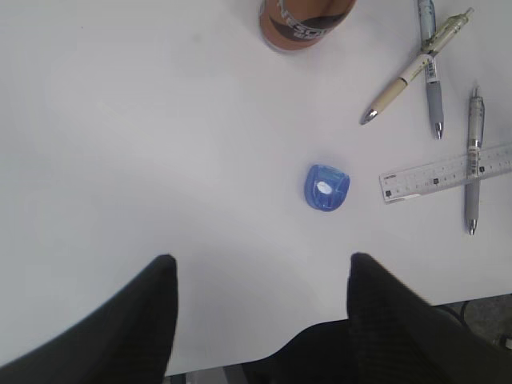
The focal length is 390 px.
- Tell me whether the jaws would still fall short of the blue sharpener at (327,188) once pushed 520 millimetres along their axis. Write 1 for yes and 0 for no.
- 0
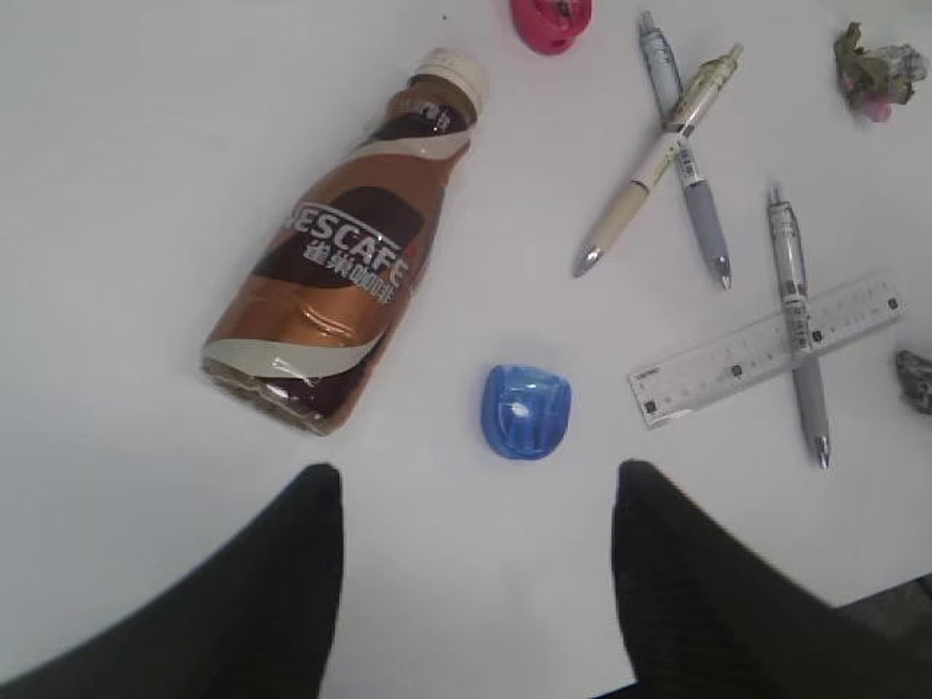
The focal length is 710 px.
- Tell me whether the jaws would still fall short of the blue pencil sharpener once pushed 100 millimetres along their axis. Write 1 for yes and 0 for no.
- 1
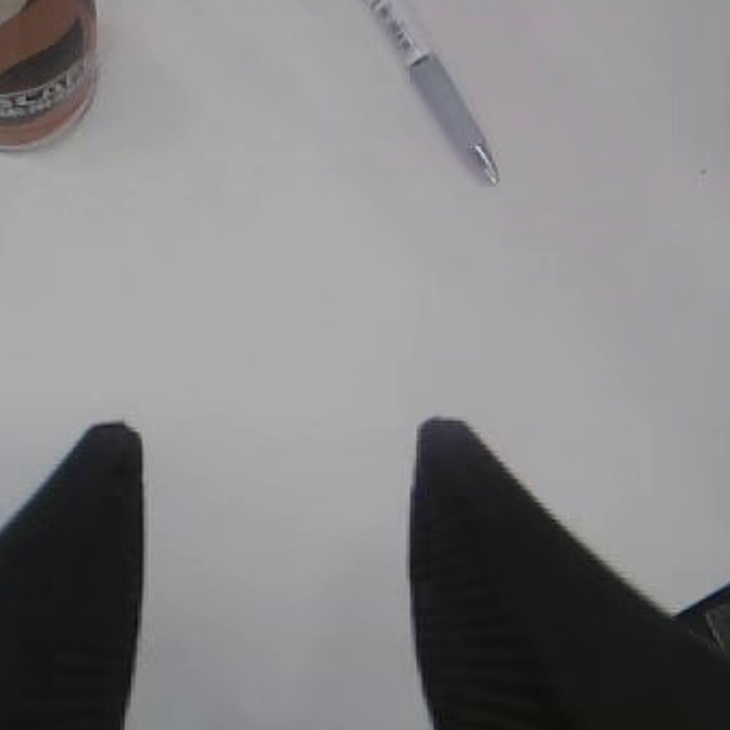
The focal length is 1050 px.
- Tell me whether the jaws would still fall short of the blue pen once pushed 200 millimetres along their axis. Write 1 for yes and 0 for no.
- 1
